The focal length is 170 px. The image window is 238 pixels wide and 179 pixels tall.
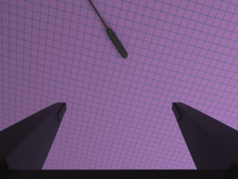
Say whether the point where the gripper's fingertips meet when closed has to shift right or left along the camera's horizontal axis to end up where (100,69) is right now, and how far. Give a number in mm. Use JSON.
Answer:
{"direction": "left", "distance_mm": 40}

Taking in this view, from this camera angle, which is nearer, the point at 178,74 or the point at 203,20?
the point at 203,20

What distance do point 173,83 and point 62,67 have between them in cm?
25.0

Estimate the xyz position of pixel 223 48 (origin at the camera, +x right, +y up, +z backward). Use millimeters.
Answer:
(215, 84, -362)

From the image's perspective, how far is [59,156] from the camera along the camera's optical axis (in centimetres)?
49.0

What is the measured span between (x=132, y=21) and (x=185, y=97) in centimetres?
21.0

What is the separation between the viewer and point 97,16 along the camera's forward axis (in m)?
0.344

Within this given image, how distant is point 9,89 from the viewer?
0.412 m

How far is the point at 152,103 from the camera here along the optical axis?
1.368 feet

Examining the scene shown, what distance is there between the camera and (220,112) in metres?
0.422

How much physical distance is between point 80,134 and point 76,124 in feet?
0.101

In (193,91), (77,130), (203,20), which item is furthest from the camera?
(77,130)

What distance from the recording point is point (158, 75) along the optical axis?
1.276 ft

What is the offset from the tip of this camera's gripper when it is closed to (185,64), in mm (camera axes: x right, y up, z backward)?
(144, 68, -231)

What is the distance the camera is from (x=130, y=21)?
0.346 m

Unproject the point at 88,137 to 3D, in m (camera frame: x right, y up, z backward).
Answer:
(-0.081, -0.127, -0.462)

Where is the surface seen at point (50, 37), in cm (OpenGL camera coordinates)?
(-14.2, 10.8, -36.2)

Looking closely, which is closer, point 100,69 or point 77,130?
point 100,69

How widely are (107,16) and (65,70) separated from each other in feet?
0.482

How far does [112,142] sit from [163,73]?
0.225 m

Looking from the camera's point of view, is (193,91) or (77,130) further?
(77,130)

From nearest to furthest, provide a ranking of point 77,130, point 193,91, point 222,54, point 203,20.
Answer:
1. point 203,20
2. point 222,54
3. point 193,91
4. point 77,130

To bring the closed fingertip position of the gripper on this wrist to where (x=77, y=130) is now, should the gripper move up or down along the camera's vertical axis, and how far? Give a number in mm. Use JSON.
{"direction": "down", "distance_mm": 93}

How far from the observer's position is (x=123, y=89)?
0.404m

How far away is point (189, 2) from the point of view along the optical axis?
1.083 ft

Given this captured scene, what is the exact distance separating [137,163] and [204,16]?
0.398 metres

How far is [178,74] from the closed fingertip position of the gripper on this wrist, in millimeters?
279
